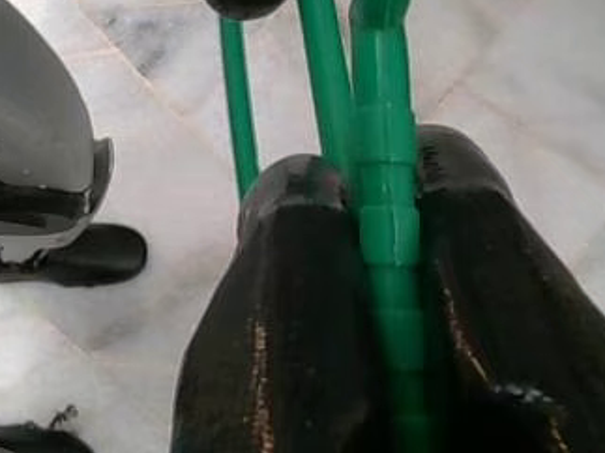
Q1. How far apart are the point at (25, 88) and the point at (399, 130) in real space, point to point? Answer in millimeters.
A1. 277 mm

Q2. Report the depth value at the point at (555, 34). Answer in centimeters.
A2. 95.9 cm

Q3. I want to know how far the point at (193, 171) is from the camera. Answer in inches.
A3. 28.7 in

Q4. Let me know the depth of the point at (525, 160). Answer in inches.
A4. 36.3 in

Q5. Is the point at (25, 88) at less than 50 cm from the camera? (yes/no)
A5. yes

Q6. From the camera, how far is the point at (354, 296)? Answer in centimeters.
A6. 6.4 cm

